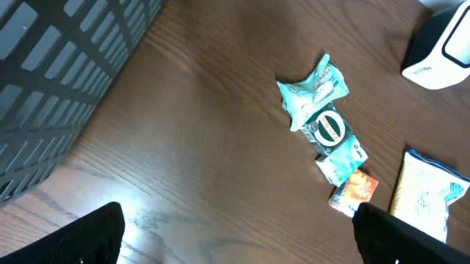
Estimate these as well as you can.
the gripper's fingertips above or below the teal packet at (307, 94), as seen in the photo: below
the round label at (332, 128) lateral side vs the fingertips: right
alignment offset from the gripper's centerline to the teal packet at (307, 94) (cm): 10.5 to the right, then 3.3 down
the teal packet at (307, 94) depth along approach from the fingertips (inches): 10.7
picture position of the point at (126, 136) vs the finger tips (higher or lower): higher
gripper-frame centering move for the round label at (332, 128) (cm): 15.1 to the right, then 8.8 down
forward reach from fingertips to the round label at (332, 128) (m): 0.270
